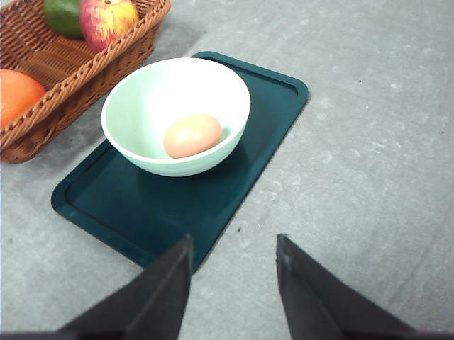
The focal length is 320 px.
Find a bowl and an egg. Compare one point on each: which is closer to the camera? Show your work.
Bowl: pixel (167, 90), depth ~ 33.1 cm
Egg: pixel (196, 132), depth ~ 29.4 cm
Comparison: 29.4 < 33.1
Closer to the camera: egg
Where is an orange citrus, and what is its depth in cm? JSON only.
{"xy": [21, 91], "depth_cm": 31.1}
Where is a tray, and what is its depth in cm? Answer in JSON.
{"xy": [139, 212], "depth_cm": 29.6}
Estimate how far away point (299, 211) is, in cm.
29.3
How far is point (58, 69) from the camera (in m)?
0.420
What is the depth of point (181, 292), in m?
0.103
